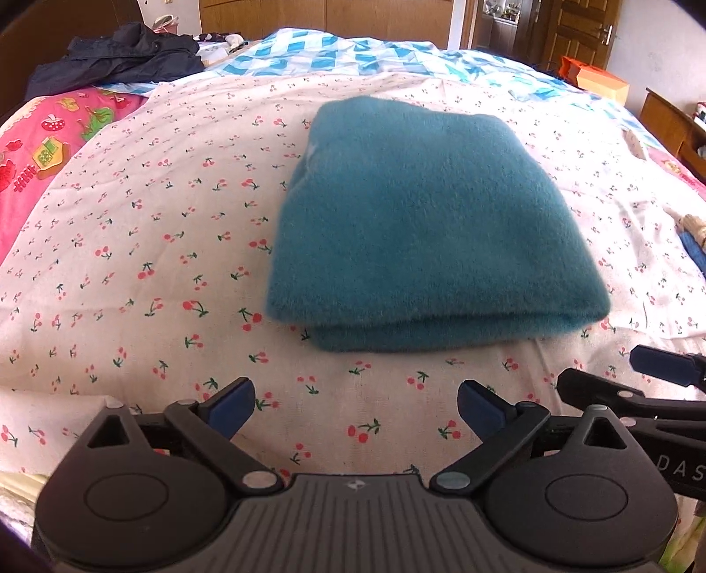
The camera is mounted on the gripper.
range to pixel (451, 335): 7.2 inches
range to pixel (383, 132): 9.3 inches
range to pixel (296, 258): 6.4 inches
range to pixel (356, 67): 22.5 inches
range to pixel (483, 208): 7.5 inches
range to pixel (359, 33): 60.7 inches
